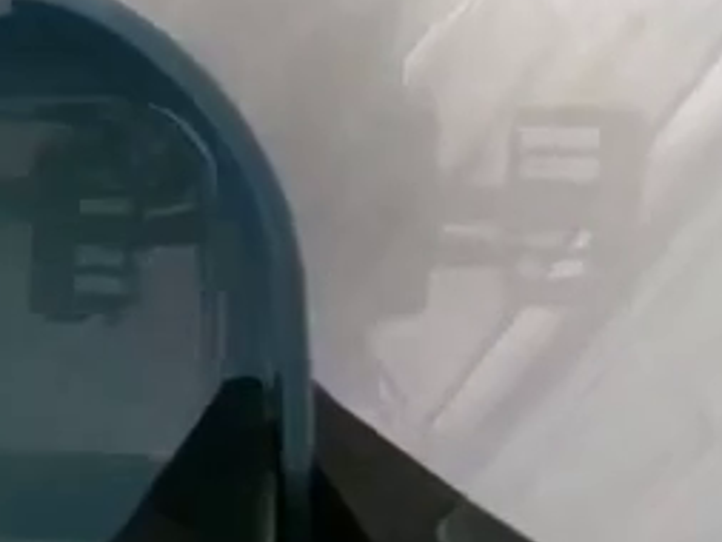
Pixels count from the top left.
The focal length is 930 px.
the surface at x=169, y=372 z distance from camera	15.1 cm.
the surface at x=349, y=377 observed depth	15.8 cm.
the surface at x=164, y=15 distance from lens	14.0 cm.
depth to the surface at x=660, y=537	17.1 cm.
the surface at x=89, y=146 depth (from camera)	14.2 cm.
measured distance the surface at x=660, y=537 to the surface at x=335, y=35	10.2 cm.
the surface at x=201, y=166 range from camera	14.4 cm.
